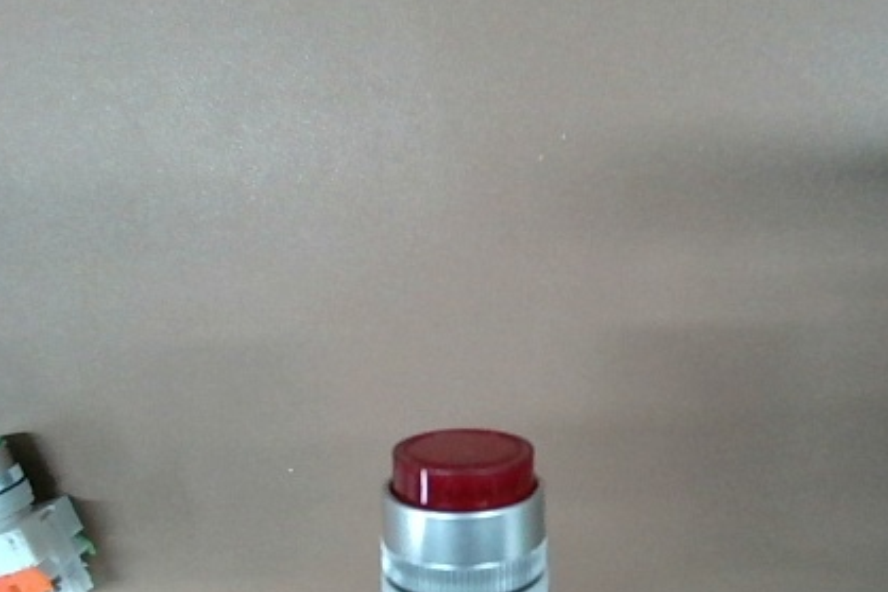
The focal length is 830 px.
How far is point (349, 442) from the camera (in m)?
0.289
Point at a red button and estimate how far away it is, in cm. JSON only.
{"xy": [445, 472], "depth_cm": 12.8}
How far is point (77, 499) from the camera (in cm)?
29.8
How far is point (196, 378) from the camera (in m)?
0.285
